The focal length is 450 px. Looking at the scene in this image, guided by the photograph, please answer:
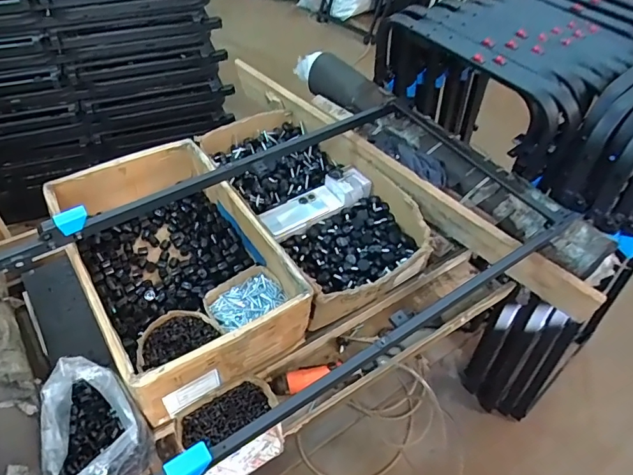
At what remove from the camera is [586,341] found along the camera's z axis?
166.7cm

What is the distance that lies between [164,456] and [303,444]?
2.395 feet

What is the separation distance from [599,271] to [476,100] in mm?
1020

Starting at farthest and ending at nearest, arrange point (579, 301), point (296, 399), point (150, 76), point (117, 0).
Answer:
1. point (150, 76)
2. point (117, 0)
3. point (579, 301)
4. point (296, 399)

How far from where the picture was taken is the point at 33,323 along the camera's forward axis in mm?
954

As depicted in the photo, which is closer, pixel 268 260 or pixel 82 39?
pixel 268 260

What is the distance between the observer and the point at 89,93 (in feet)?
5.014

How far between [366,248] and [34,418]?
716mm

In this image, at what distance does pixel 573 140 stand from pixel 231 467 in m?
0.950

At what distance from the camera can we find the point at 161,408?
0.742 meters

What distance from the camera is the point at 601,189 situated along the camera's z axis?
40.40 inches

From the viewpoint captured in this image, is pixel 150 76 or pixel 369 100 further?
pixel 150 76

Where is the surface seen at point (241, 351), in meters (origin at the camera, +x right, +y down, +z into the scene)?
(-0.134, 0.202, 0.796)

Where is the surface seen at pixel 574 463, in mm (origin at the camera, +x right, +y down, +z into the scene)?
(810, 712, 1502)

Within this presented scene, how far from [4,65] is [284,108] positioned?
2.997 ft

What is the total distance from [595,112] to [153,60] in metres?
1.340

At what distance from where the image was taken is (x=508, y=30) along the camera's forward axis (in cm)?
114.3

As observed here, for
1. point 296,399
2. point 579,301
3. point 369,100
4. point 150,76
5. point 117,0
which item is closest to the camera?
point 296,399

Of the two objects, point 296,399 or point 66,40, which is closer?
point 296,399

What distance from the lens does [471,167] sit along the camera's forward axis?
108.0cm

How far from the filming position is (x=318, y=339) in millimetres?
965

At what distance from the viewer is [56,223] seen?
0.757 metres

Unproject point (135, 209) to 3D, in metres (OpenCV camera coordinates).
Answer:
(-0.443, -0.070, 1.076)
